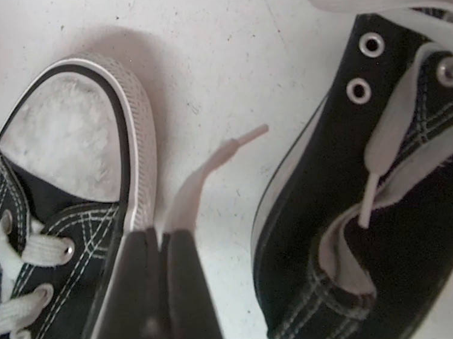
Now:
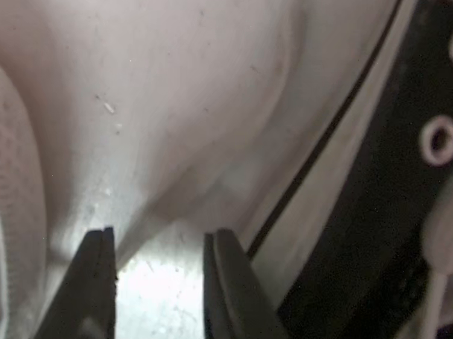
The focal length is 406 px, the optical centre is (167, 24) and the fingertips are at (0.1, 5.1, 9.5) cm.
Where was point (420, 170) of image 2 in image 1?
[351, 107]
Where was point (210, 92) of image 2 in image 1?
[253, 100]
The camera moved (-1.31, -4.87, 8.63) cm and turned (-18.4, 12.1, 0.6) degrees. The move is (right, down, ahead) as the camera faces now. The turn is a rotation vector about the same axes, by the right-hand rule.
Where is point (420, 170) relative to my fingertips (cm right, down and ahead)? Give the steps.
Match in image 1: (351, 107)
Lens distortion: small
Corrected for the turn = (351, 107) rotated by (18.4, -12.1, -0.6) degrees = (253, -28)
Shift in y = -28 − 170 = -198 px
Pixels from centre = -28 − 24 = -52 px
Depth = (focal length × move down − pixels from centre × move ahead) ÷ shift = (406 × (-4.87) − (-52) × 8.63) ÷ (-198) = (-1977.22 − (-448.76)) ÷ (-198) = -1528.46 ÷ (-198) = 7.7 cm
Right of the camera ≈ 4.9 cm
Down from the camera ≈ 2.6 cm
From the fingertips = (right, down, depth) − fingertips = (4.9, 2.6, 7.7) − (0.1, 5.1, 9.5) = (4.8, -2.5, -1.8) cm
Between the fingers? no
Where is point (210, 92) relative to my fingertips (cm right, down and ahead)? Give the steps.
Match in image 1: (253, 100)
Lens distortion: small
Corrected for the turn = (253, 100) rotated by (18.4, -12.1, -0.6) degrees = (165, -33)
Shift in y = -33 − 92 = -125 px
Pixels from centre = -33 − 24 = -57 px
Depth = (focal length × move down − pixels from centre × move ahead) ÷ shift = (406 × (-4.87) − (-57) × 8.63) ÷ (-125) = (-1977.22 − (-491.91)) ÷ (-125) = -1485.31 ÷ (-125) = 11.9 cm
Right of the camera = (x − centre x) × depth ÷ focal length = (210 − 167) × 11.9 ÷ 406 = 1.3 cm
Down from the camera = (y − centre y) × depth ÷ focal length = (92 − 24) × 11.9 ÷ 406 = 2.0 cm
From the fingertips = (right, down, depth) − fingertips = (1.3, 2.0, 11.9) − (0.1, 5.1, 9.5) = (1.2, -3.1, 2.4) cm
Between the fingers? no
